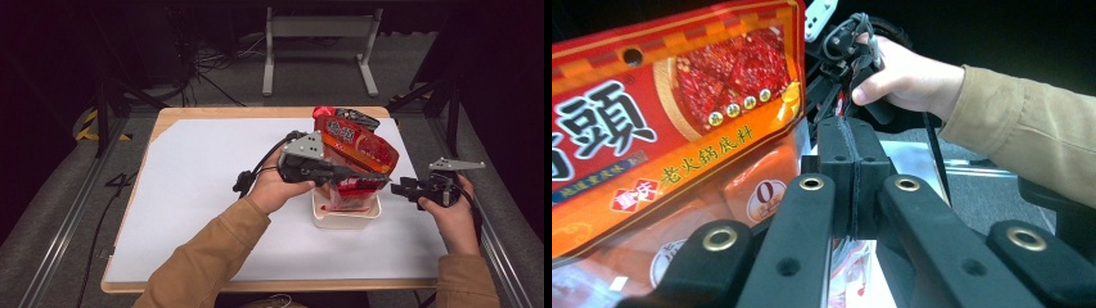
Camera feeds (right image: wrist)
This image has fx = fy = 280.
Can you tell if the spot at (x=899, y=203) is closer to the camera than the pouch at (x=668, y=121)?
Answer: Yes.
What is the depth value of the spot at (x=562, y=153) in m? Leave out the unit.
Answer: 0.121
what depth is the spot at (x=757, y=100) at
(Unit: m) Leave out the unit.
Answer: 0.177
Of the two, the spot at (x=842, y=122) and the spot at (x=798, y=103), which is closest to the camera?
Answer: spot at (x=842, y=122)
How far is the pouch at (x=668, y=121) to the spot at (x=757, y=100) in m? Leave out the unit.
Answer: 0.053
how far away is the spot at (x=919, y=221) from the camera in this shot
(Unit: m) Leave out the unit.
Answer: 0.064
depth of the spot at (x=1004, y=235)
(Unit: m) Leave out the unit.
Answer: 0.061
